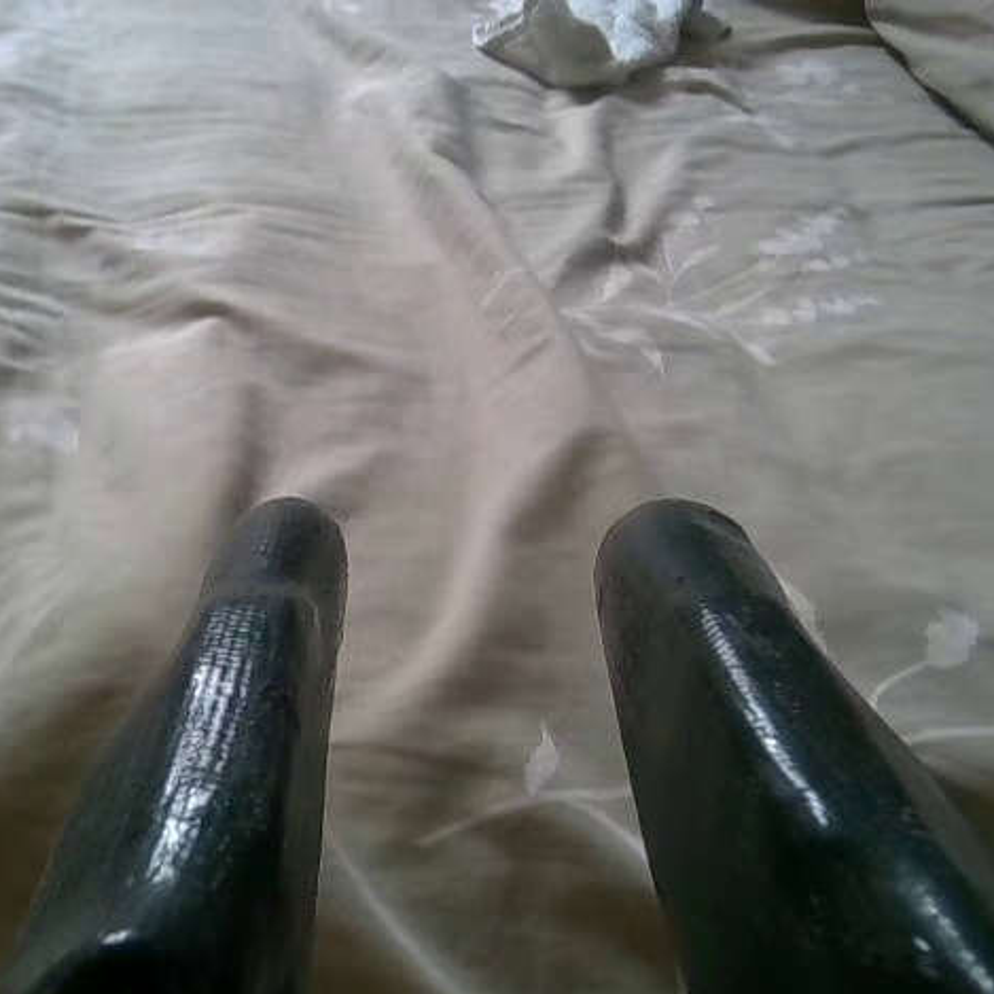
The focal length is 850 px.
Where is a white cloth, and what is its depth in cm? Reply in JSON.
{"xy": [594, 32], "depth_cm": 49.8}
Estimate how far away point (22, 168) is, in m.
0.390
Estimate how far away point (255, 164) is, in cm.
40.9
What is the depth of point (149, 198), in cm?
38.2
